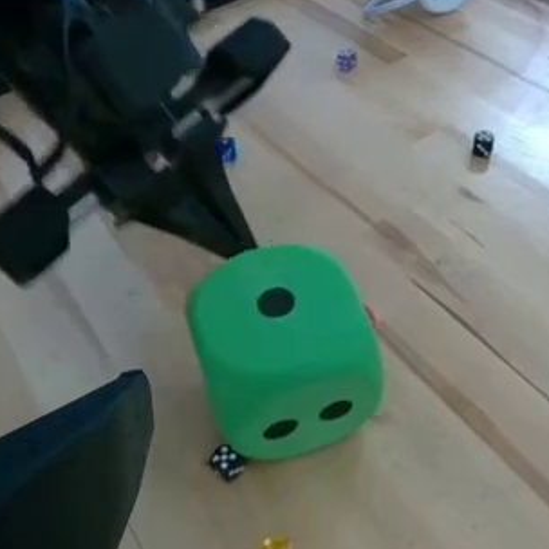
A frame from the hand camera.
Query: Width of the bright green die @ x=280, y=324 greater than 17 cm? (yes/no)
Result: No.
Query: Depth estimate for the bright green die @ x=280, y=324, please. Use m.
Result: Approx. 0.256 m.
